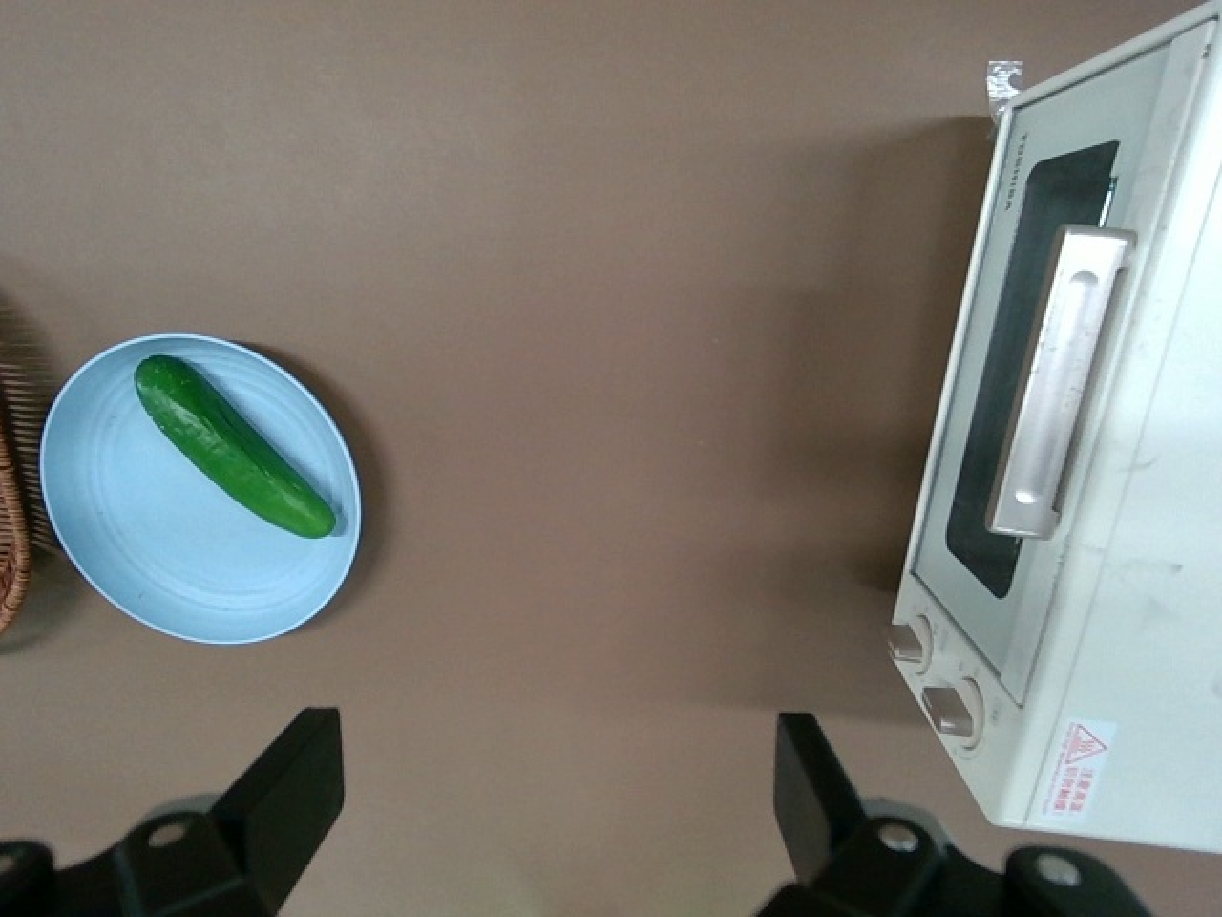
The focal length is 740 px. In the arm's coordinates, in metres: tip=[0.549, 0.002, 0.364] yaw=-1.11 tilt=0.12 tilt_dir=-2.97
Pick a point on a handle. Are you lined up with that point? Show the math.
Handle: pixel (1054, 383)
Spot straight below the gripper: (624, 411)
Offset right in the image ≈ 0.189 m
Offset up in the image ≈ 0.043 m
Image right, in the arm's axes = (cos(yaw), sin(yaw)) = (cos(-1.11), sin(-1.11)) = (0.445, -0.896)
Image up, in the arm's axes = (-sin(yaw), cos(yaw)) = (0.896, 0.445)
Move = offset right * image right + offset up * image up = 0.189 * (0.445, -0.896) + 0.043 * (0.896, 0.445) = (0.123, -0.150) m
New position = tip + move = (0.549, 0.002) + (0.123, -0.150) = (0.672, -0.148) m
Length of the move = sqrt(0.123^2 + (-0.150)^2) = 0.194 m
Lined up (within 0.02 m)? 0.194 >= 0.02, so no
